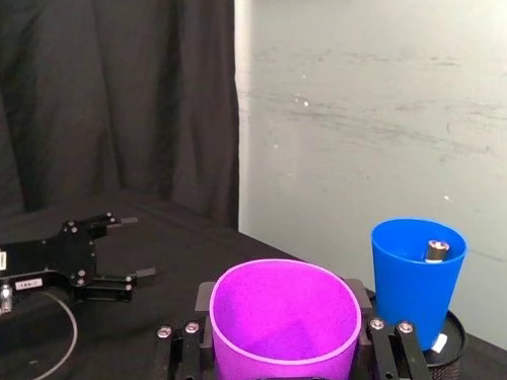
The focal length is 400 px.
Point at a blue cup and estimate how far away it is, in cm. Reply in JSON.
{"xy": [414, 273], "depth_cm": 25.5}
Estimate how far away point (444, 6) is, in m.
0.65
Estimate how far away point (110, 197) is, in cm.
85.7
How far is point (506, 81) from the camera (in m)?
0.62
